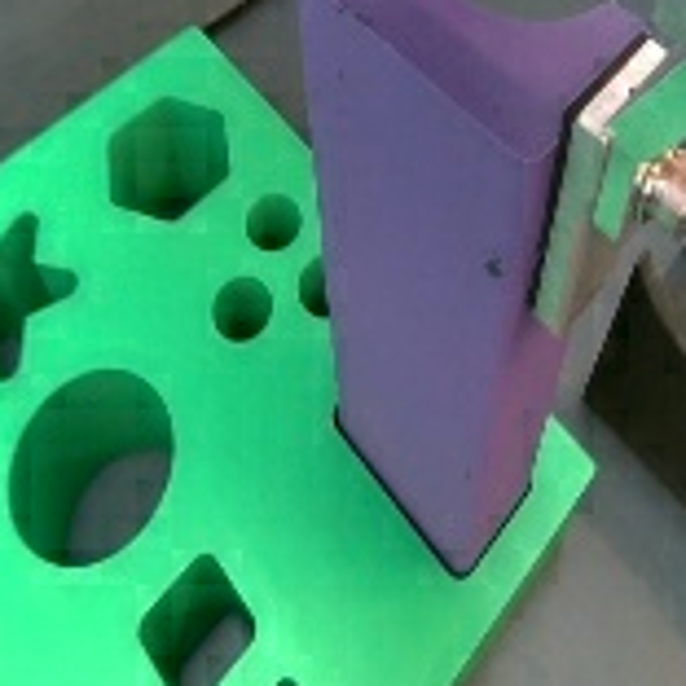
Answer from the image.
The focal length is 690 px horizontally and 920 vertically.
**Question:** Which is nearer to the camera, would you say: pixel [72, 657] or pixel [98, 406]?
**Answer:** pixel [72, 657]

**Question:** Looking at this photo, what's the depth of pixel [332, 477]? (in centimetres)
**Answer:** 22.7

**Question:** Okay, pixel [178, 301] versus pixel [393, 573]: which one's closer to the camera?
**Answer:** pixel [393, 573]

**Question:** Can you estimate how far pixel [98, 406] is from the board at [120, 292]? (in centimetres)
**Answer:** 3.2

**Question:** How far into the scene is the board at [120, 292], counting from the camera? (in centimetres)
**Answer:** 25.9

**Question:** From where the camera sits, does pixel [103, 257] lie nearer than pixel [380, 477]? Yes or no?
**Answer:** No

**Question:** Measure how far pixel [380, 477] and pixel [72, 657] are from each other. (in centimetres)
**Answer:** 9.8

